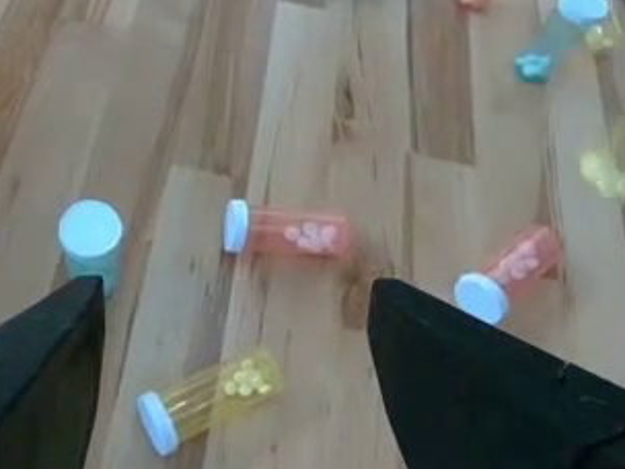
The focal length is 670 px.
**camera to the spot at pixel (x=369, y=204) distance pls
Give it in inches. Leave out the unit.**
15.1

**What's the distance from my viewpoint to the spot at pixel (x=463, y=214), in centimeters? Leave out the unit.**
39.8

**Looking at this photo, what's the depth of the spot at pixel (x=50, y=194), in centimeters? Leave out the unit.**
33.2

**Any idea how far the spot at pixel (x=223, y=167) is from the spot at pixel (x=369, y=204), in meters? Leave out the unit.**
0.084

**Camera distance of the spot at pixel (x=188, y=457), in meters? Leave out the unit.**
0.299

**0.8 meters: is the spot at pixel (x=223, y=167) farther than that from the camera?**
No

